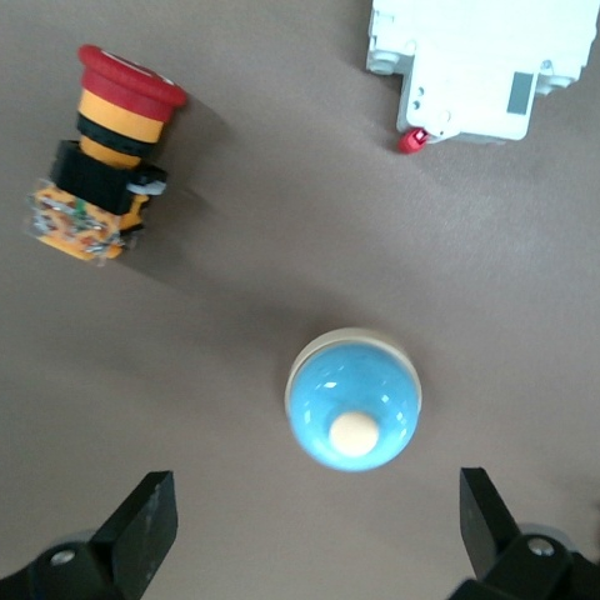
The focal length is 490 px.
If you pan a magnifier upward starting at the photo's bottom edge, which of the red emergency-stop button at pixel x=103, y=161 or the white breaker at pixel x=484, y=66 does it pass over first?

The red emergency-stop button.

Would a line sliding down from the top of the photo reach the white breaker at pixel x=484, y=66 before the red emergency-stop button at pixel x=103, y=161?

Yes.

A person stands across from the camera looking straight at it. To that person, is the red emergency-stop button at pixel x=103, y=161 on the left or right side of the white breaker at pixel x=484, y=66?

Right.

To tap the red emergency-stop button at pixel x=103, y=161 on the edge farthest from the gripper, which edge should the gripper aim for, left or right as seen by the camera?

Left.

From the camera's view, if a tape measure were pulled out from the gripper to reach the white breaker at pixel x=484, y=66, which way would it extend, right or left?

Right.

